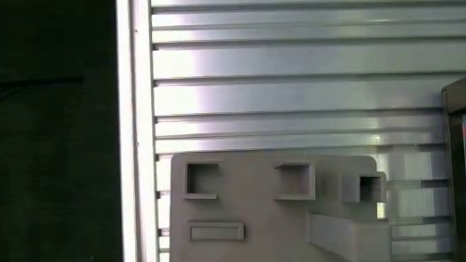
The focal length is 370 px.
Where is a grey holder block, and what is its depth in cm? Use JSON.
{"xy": [362, 242], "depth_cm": 24.6}
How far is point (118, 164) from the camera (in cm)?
121.4
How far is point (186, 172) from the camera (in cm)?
34.7
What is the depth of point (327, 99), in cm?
39.6
